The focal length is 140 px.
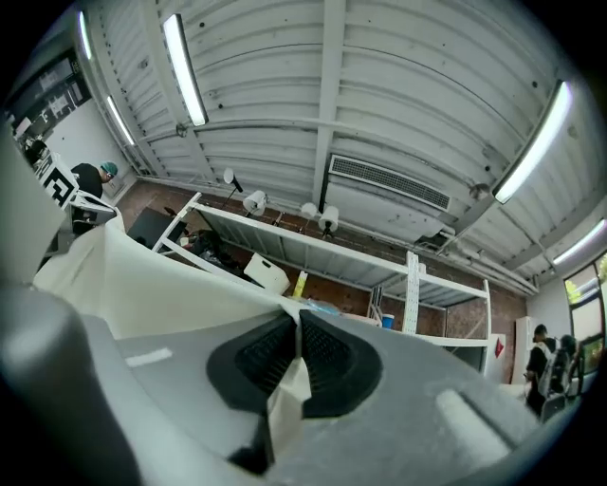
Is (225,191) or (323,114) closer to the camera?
(323,114)

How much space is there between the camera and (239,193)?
1.888 meters

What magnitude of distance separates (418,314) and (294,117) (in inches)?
88.68

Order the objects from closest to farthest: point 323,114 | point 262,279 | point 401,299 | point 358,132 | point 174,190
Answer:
1. point 262,279
2. point 323,114
3. point 358,132
4. point 401,299
5. point 174,190

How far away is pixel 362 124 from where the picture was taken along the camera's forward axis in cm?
100.6

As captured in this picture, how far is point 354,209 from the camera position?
1.466 meters

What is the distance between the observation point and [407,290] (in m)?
0.740

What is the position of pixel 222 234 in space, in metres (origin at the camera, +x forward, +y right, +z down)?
(1.547, -0.903, -0.060)

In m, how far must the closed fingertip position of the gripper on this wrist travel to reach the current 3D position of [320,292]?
1.346

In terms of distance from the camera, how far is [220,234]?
1575 millimetres

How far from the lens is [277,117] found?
983mm

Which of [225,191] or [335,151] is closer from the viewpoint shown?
[335,151]

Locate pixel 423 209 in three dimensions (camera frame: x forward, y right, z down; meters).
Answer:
(1.173, 1.251, -0.312)

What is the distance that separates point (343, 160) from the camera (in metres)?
1.165

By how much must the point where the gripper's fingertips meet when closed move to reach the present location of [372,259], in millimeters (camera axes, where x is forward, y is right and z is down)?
(748, 468, 72)

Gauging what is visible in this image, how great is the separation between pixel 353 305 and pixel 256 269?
3.316ft

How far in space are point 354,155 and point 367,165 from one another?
259 millimetres

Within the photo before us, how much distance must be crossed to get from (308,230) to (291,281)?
67.3cm

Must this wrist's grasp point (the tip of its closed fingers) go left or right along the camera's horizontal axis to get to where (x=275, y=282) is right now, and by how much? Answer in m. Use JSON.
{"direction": "left", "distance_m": 0.139}

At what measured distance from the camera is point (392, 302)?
127.3 centimetres

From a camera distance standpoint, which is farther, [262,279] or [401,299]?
[401,299]

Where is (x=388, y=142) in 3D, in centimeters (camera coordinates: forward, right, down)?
(102.5, 79.6, -87.7)

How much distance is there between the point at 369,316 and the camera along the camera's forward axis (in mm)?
1163

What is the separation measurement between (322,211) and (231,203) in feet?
4.480

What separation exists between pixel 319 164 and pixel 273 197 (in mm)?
772

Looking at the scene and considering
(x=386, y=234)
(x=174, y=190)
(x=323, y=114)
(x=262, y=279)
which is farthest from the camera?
(x=174, y=190)

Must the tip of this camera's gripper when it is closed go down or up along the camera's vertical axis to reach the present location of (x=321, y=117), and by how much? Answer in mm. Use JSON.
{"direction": "up", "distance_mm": 1037}
